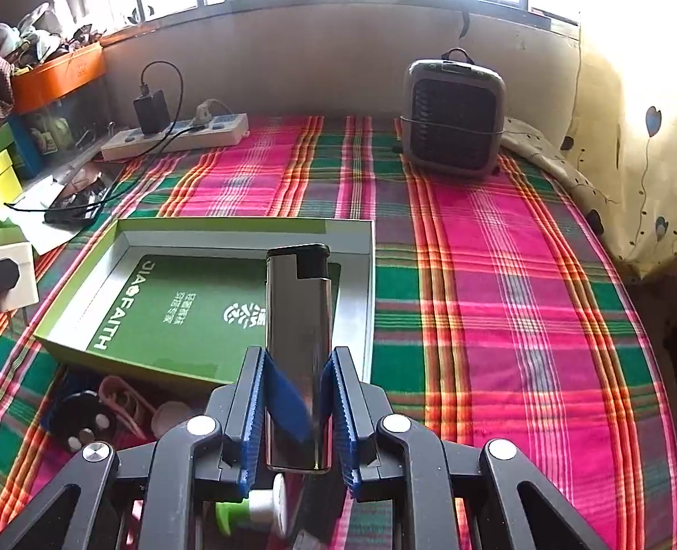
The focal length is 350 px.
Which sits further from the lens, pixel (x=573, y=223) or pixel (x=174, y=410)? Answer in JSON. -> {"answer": "pixel (x=573, y=223)"}
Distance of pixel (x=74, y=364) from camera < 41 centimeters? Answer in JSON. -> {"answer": true}
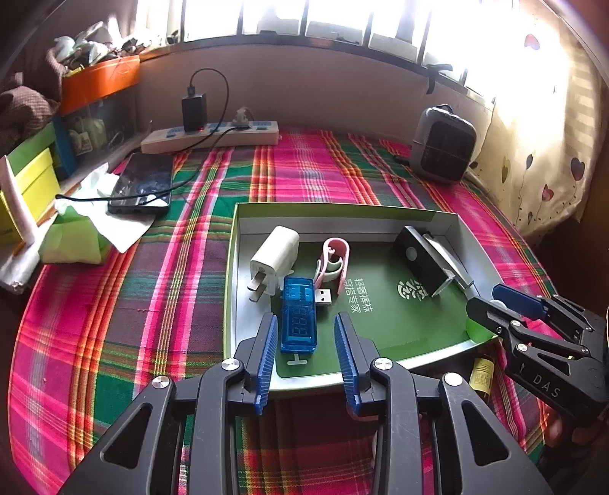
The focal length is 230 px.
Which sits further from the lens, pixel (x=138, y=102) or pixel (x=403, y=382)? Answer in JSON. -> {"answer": "pixel (x=138, y=102)"}
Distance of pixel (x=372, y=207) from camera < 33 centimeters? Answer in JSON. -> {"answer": true}
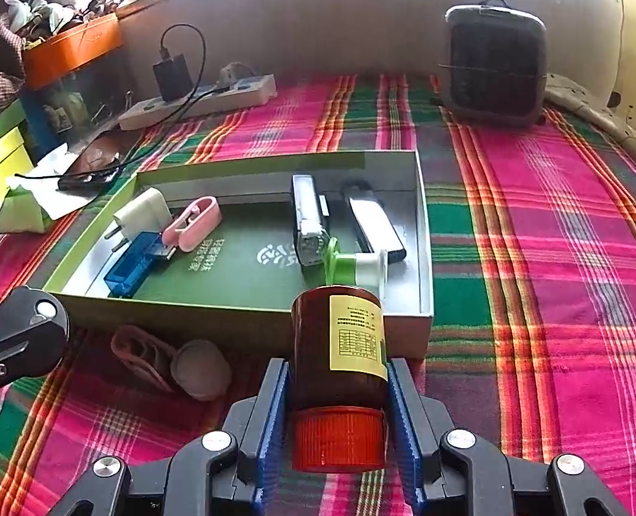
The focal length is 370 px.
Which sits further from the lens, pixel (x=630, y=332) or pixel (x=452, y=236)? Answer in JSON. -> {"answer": "pixel (x=452, y=236)"}
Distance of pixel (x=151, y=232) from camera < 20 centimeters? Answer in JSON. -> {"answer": false}
